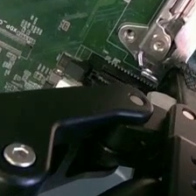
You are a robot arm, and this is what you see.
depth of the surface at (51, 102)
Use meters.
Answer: That's 0.097m.
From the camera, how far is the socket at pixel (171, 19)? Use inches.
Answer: Close to 5.5in.
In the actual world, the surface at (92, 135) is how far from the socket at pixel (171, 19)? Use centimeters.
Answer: They're about 6.4cm apart.
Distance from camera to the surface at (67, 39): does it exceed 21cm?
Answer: no
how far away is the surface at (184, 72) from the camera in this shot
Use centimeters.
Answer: That's 14.7cm.
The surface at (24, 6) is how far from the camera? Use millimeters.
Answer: Roughly 155mm from the viewpoint.
